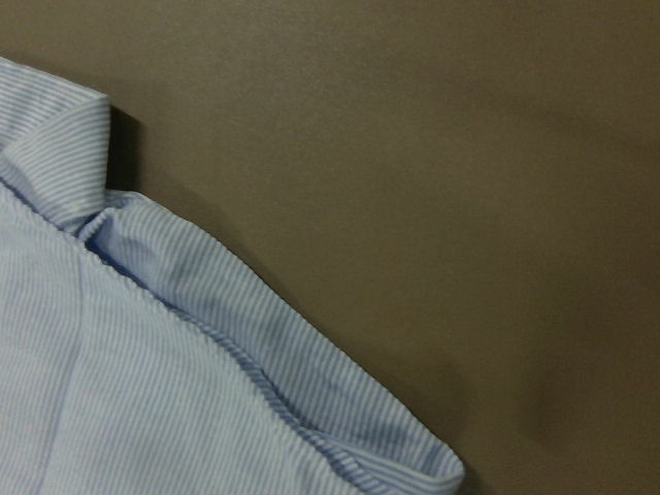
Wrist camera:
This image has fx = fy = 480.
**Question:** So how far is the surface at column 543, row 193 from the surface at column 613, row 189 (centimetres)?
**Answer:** 2.0 centimetres.

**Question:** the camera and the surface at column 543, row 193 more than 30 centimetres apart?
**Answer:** No.

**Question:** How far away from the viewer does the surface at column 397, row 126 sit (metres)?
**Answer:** 0.165 metres.

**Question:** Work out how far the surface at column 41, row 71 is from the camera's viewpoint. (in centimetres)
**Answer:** 20.8 centimetres.

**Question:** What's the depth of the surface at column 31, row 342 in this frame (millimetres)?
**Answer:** 205 millimetres.

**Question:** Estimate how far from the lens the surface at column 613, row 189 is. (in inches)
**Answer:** 5.7 inches.

